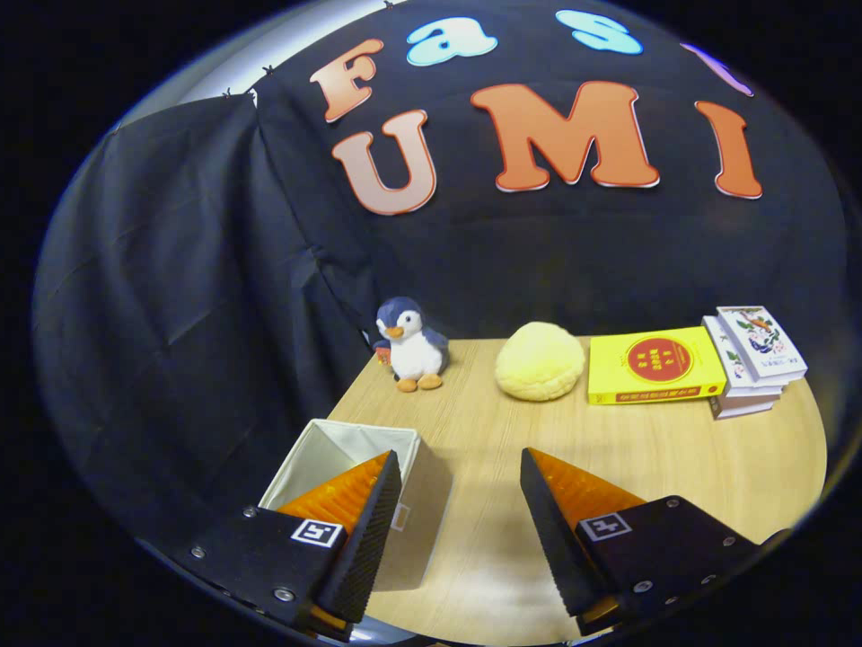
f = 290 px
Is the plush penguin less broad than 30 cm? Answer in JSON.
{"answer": true}
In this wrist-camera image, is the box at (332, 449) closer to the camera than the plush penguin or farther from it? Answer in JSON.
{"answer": "closer"}
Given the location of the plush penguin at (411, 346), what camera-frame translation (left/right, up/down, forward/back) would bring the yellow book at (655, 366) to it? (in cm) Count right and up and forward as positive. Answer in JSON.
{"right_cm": -46.4, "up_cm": 3.8, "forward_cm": 17.0}
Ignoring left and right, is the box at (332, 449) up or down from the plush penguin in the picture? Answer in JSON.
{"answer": "down"}
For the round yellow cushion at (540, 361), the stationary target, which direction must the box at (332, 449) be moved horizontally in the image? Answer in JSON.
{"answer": "right"}
